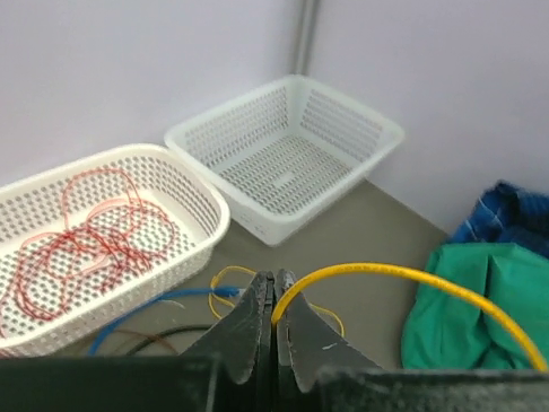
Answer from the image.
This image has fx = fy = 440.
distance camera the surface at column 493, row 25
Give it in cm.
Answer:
around 61.6 centimeters
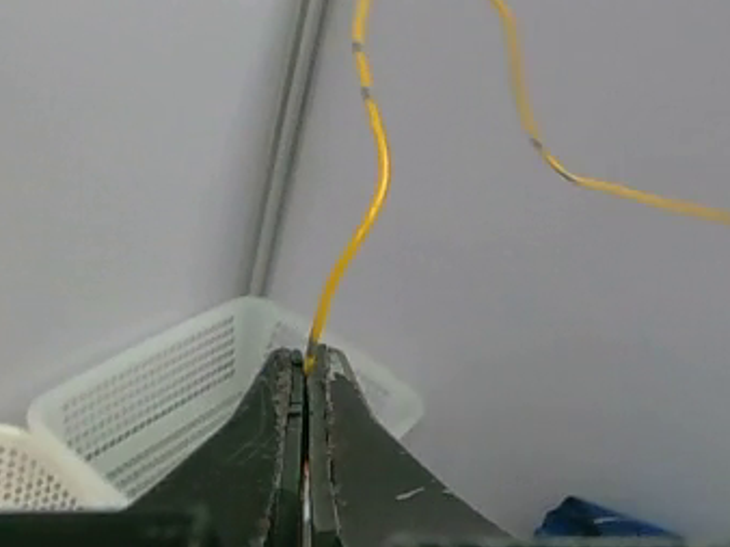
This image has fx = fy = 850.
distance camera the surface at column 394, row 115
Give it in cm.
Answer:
around 84.9 centimeters
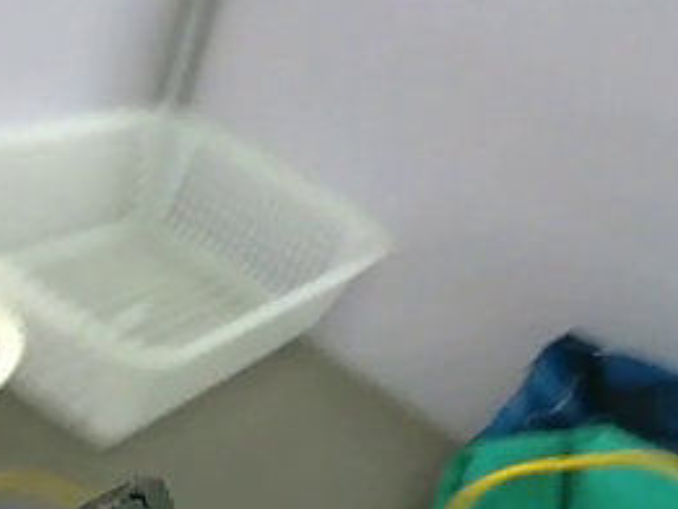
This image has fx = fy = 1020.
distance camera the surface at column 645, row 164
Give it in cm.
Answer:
around 77.3 centimeters
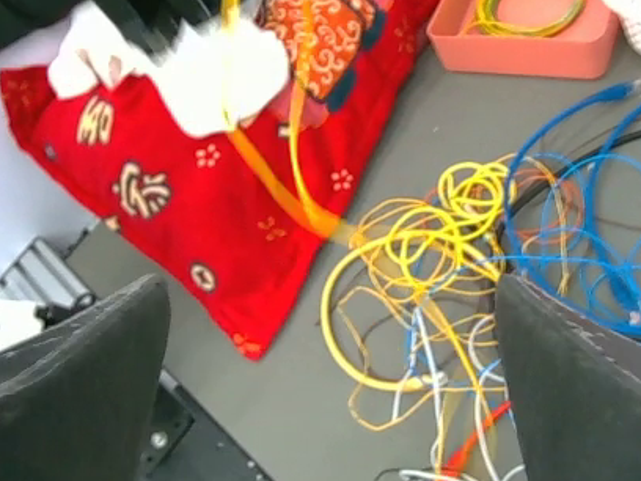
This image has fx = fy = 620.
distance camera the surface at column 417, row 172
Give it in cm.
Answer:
around 64.5 centimeters
